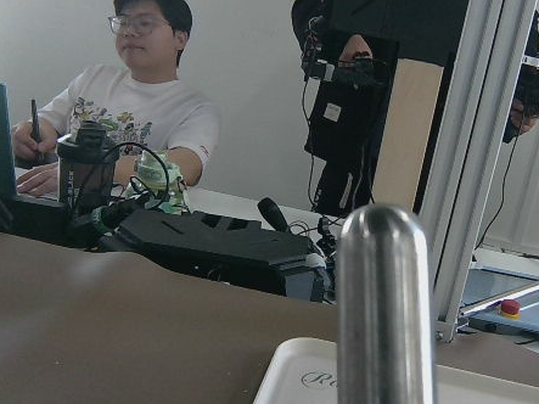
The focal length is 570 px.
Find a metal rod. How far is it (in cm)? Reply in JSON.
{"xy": [386, 331], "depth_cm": 10.9}
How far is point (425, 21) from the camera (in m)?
1.15
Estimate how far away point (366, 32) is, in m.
1.18
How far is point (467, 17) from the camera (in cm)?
55.8
